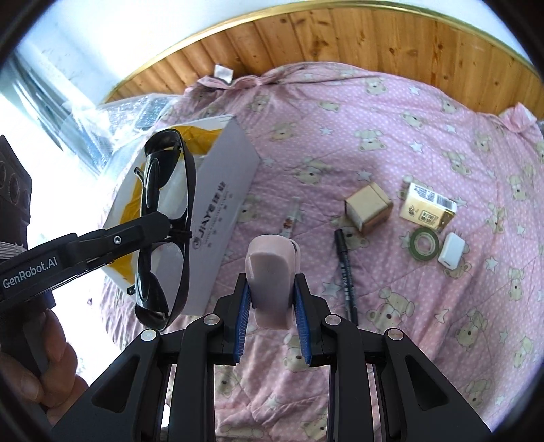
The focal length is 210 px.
<question>What is the distance between the camera and point (211, 141)?</question>
<answer>Approx. 37.3 cm.</answer>
<question>Point (270, 375) or point (214, 241): which one is farther away from the camera?</question>
<answer>Point (214, 241).</answer>
<question>Report the depth value at point (244, 91).</question>
<answer>Approx. 51.5 cm.</answer>
<question>Given point (214, 131) and point (433, 172), return the one farther from the camera.</question>
<answer>Point (214, 131).</answer>
<question>How far would I have to move to get from point (270, 375) to point (279, 397) in a straight line?</question>
<answer>Approx. 3.7 cm.</answer>
<question>Measure how far point (244, 91) and point (214, 241) are from each other.</question>
<answer>Approx. 46.2 cm.</answer>
<question>Kindly provide the distance between point (433, 172) and point (211, 141).</question>
<answer>Approx. 40.9 cm.</answer>
